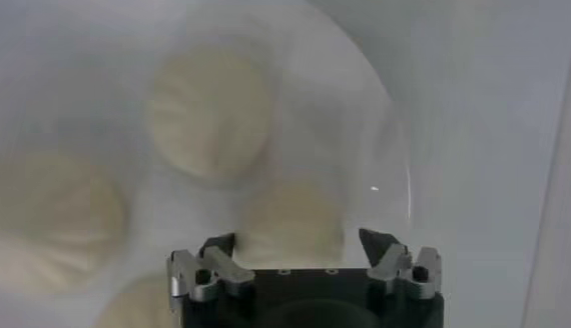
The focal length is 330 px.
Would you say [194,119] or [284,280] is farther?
[194,119]

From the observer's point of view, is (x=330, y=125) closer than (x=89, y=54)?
No

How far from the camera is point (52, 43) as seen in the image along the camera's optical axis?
18.0cm

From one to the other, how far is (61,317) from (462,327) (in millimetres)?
330

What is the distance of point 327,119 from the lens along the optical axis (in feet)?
0.779

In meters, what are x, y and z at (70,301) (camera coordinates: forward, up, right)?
(0.204, -0.086, -0.134)

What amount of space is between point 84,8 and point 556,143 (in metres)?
0.408

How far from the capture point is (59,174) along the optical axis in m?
0.193

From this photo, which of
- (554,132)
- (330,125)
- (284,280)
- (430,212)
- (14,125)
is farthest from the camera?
(554,132)

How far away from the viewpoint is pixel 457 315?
0.306 metres

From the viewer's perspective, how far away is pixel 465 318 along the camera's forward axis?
1.015 feet

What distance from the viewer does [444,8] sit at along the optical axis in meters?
0.272

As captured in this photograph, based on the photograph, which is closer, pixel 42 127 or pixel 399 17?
pixel 42 127

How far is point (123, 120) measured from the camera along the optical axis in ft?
0.669

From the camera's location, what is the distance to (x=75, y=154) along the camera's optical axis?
0.644 ft

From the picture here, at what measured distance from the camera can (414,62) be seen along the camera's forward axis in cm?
26.8

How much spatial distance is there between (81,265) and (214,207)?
85mm

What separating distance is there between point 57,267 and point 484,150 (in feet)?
1.107

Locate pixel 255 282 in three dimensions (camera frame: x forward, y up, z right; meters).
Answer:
(0.157, -0.056, -0.014)

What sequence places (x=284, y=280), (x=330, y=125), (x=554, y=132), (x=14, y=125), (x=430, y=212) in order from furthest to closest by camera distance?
(x=554, y=132) → (x=430, y=212) → (x=330, y=125) → (x=14, y=125) → (x=284, y=280)

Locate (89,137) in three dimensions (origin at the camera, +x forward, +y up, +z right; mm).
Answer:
(198, 16, -119)

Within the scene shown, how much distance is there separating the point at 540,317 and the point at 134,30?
1.433 ft

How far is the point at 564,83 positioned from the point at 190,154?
35.5 cm
